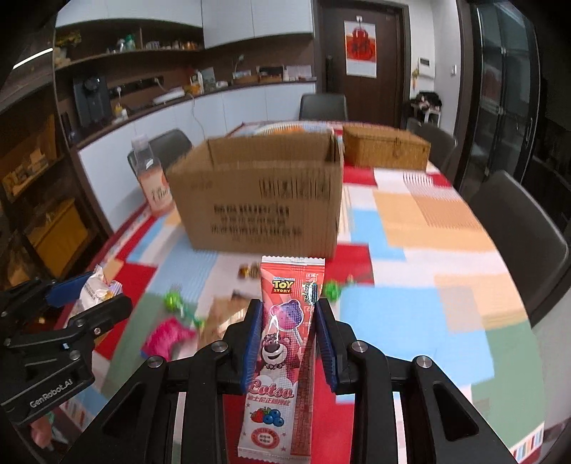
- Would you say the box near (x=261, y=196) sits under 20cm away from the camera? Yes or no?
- No.
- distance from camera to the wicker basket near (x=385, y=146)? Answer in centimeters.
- 52.2cm.
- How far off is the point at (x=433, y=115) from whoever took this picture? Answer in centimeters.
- 150.1cm.
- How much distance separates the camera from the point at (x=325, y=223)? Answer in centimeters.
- 27.6cm.
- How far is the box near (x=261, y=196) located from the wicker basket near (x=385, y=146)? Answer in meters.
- 0.453m.
